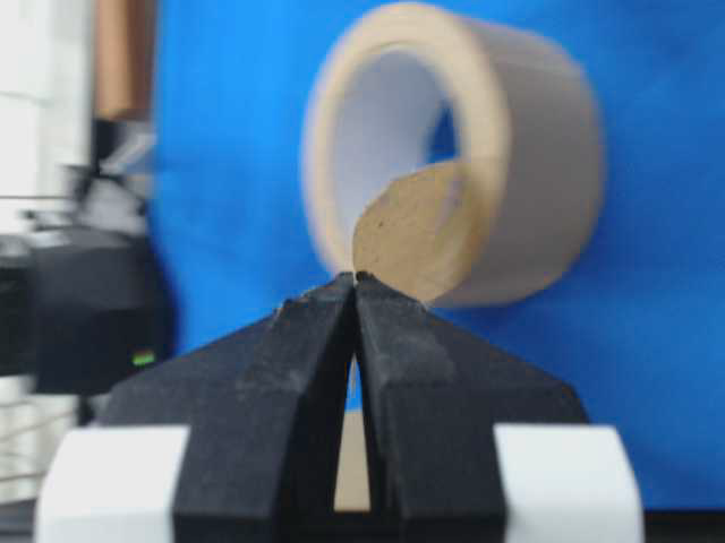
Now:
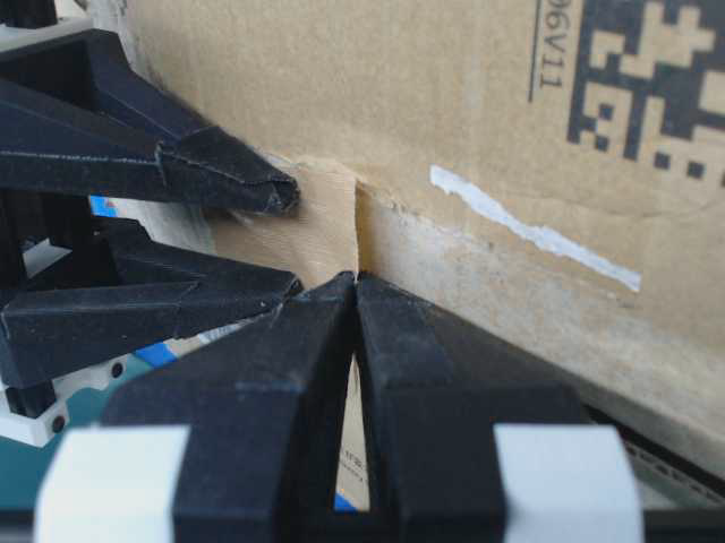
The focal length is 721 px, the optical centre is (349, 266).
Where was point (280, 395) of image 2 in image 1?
on the gripper
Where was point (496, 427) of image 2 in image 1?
on the gripper
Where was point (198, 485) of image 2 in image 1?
on the gripper
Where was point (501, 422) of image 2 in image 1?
on the gripper
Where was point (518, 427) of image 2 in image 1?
on the gripper
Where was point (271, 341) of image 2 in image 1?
on the gripper
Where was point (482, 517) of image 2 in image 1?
on the gripper
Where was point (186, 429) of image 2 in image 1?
on the gripper
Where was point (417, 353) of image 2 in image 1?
on the gripper
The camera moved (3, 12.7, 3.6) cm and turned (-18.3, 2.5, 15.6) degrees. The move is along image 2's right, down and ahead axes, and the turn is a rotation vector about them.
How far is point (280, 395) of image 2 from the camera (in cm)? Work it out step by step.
In image 1: it moves with the camera, so can't triangulate
Depth: about 7.2 cm
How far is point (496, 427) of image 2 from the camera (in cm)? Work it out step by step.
In image 1: it moves with the camera, so can't triangulate
Depth: about 6.8 cm
